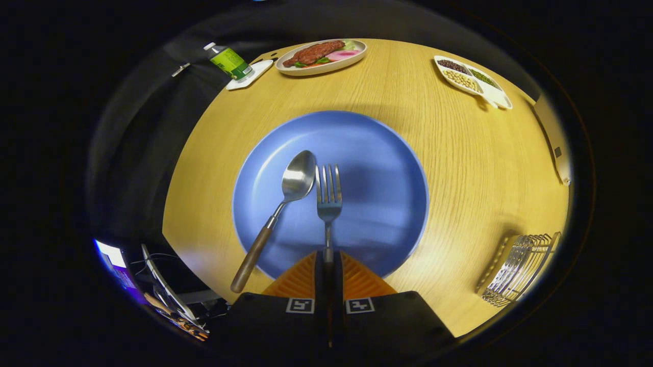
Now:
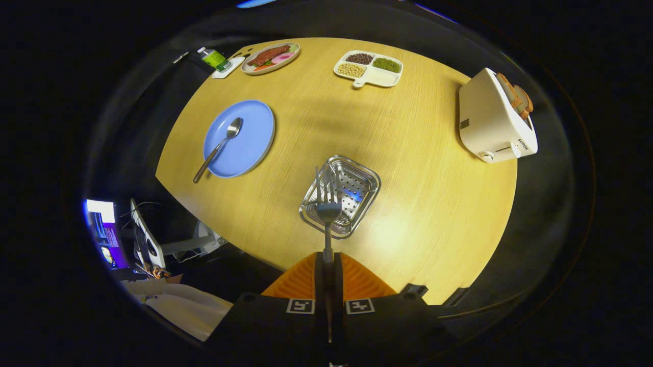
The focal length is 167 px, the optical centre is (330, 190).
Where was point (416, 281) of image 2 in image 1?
out of view
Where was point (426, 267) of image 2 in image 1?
out of view
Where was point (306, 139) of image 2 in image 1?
[473, 196]
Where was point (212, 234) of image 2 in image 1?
hidden
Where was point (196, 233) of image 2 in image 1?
hidden
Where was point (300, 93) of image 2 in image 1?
[419, 105]
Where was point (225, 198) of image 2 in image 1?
hidden
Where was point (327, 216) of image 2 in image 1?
moved
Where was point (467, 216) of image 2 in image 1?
out of view
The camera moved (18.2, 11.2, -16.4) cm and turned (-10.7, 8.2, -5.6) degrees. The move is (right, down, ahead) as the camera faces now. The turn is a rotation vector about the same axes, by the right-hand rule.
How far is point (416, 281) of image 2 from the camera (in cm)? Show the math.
In image 1: out of view, so can't triangulate
Depth ≈ 27.1 cm
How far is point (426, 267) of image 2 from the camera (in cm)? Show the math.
In image 1: out of view, so can't triangulate
Depth ≈ 27.1 cm
